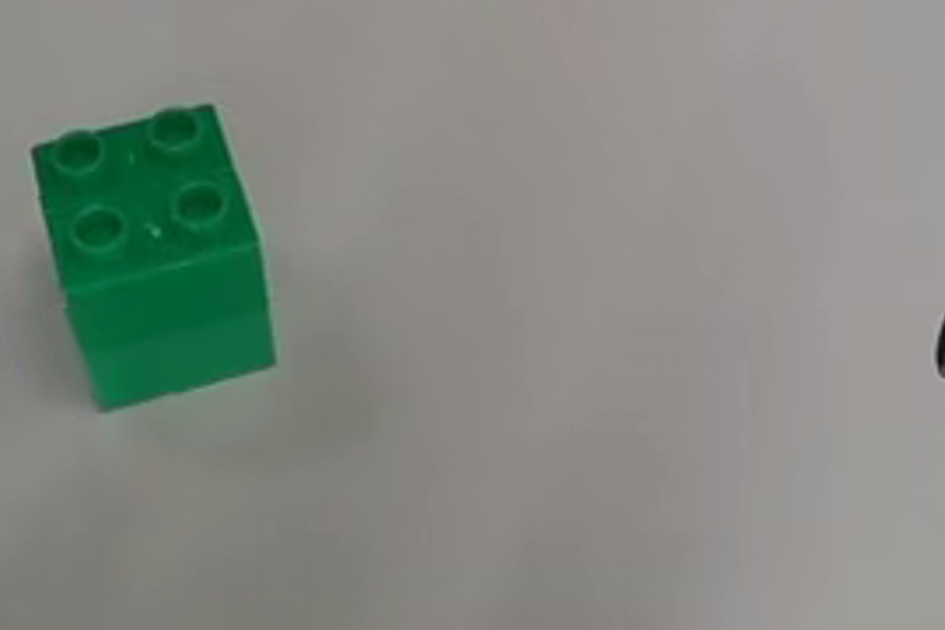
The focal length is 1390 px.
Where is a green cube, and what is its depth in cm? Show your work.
Position in the image: (155, 236)
Edge pixels: (62, 278), (252, 230)
Size in pixels = √((252 - 62)² + (278 - 230)²) = 196 px
True size ≈ 2.7 cm
Distance = focal length × true size / size in pixels = 1390 × 2.7 / 196 = 19.1 cm
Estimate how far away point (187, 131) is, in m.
0.203
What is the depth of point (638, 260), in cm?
23.8
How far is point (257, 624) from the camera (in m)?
0.203
